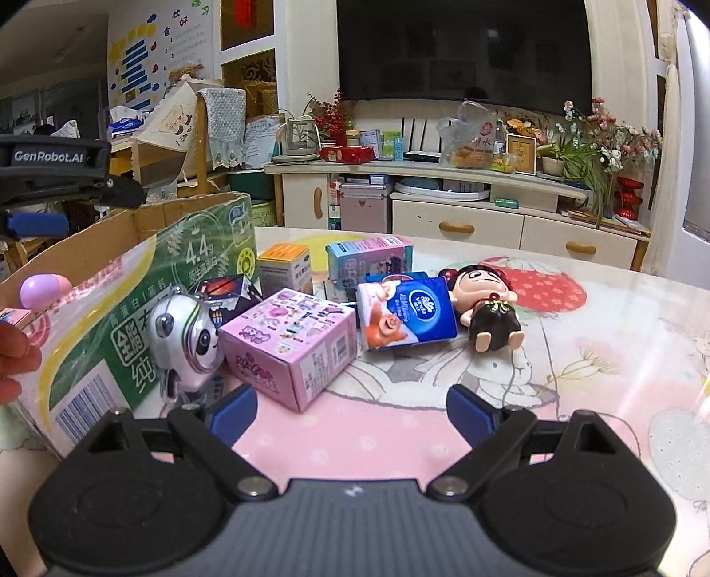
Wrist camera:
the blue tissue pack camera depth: 23.6 cm
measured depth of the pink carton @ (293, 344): 18.9 cm
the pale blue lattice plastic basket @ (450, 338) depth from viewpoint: Pale blue lattice plastic basket not found
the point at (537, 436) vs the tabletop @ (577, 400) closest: The point at (537, 436)
